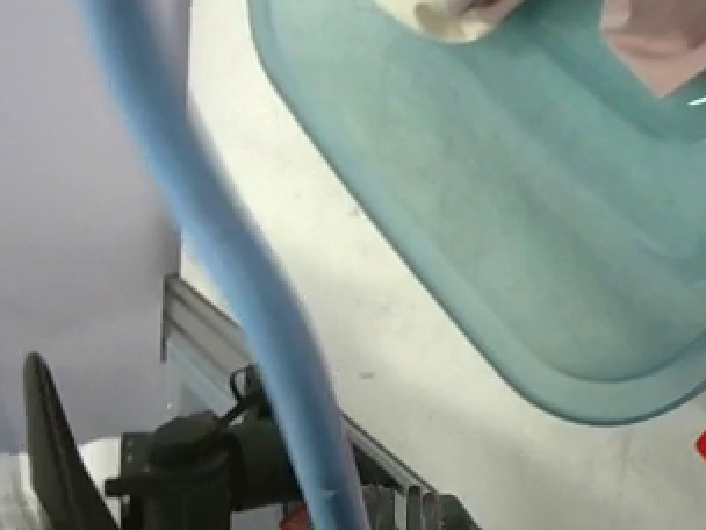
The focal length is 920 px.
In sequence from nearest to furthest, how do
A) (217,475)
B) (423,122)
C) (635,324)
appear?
(635,324)
(423,122)
(217,475)

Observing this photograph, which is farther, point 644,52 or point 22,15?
point 22,15

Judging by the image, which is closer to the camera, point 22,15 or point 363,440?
point 363,440

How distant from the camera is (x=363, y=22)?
575 mm

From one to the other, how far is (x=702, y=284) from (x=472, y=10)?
0.161 metres

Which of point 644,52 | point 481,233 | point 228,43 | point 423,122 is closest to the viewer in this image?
point 644,52

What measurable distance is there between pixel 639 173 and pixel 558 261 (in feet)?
0.208

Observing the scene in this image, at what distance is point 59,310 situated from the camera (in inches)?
32.45

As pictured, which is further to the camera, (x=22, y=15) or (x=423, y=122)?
(x=22, y=15)

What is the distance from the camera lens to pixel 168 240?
0.858m

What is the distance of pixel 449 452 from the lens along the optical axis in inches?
20.60

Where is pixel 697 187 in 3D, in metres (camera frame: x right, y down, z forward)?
(0.139, -0.031, 0.368)

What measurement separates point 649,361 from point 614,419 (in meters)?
0.022

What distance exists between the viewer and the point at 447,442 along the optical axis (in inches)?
20.66

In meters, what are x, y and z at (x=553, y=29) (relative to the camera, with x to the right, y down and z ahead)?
(0.094, -0.108, 0.434)

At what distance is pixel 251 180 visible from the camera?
0.722 m

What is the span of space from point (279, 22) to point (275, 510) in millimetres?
404

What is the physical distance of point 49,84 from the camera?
2.518 ft

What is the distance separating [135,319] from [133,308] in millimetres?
12

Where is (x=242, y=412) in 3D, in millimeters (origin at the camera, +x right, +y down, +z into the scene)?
(-83, 113, 696)

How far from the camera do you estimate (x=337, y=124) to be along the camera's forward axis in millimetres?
440

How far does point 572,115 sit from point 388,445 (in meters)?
0.250

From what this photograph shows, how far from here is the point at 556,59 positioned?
1.422 ft
